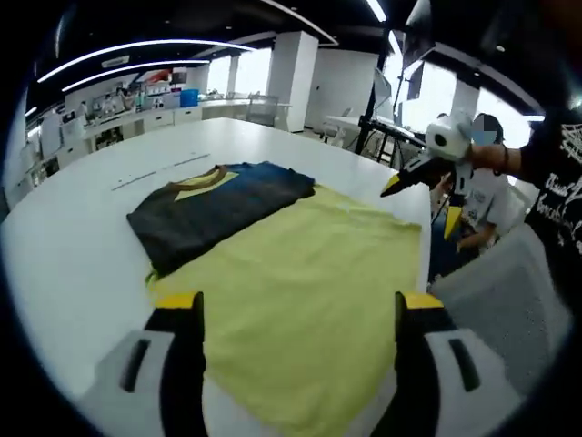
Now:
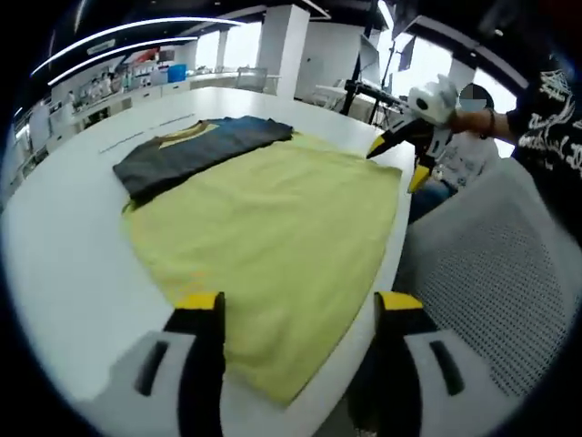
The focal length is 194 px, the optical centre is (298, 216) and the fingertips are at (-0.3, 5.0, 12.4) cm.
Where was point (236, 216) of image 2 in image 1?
[266, 295]
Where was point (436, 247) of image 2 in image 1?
[455, 307]
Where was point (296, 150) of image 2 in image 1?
[320, 209]
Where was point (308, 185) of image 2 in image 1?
[336, 256]
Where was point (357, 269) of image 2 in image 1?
[382, 342]
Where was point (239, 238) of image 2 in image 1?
[274, 322]
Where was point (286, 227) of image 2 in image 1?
[318, 307]
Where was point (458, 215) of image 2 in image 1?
[477, 279]
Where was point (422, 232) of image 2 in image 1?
[442, 293]
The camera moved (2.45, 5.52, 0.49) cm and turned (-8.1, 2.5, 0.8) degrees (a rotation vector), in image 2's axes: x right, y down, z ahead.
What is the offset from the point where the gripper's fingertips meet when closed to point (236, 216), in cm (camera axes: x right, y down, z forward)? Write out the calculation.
Same point in image 1: (266, 295)
Lens distortion: too large to triangulate
Estimated depth ≈ 18.7 cm
Right of the camera ≈ -6.1 cm
Down from the camera ≈ -0.1 cm
From the fingertips = (right, down, depth) - fingertips = (-6.1, -0.1, 18.7) - (-0.3, 5.0, 12.4) = (-5.8, -5.1, 6.3) cm
Between the fingers? no
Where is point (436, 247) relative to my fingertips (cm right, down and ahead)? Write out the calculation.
Same point in image 1: (455, 307)
Lens distortion: too large to triangulate
Estimated depth ≈ 16.6 cm
Right of the camera ≈ 14.6 cm
Down from the camera ≈ 3.2 cm
From the fingertips = (right, down, depth) - fingertips = (14.6, 3.2, 16.6) - (-0.3, 5.0, 12.4) = (14.9, -1.8, 4.2) cm
Between the fingers? no
